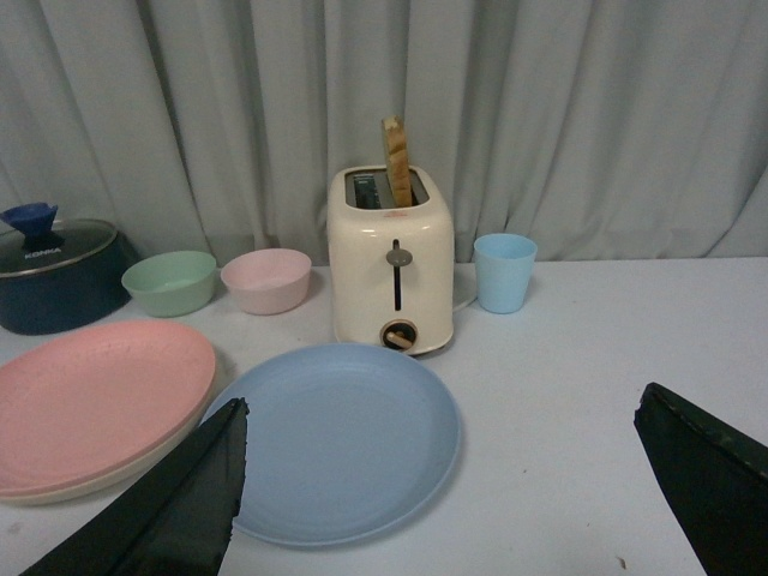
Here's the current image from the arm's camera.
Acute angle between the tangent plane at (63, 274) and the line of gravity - 1 degree
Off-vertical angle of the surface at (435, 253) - 7 degrees
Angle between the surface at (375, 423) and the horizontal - 1 degree
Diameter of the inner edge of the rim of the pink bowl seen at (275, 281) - 0.105 m
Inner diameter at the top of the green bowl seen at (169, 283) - 0.105 m
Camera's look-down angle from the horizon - 30 degrees
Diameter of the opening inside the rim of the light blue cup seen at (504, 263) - 0.067 m
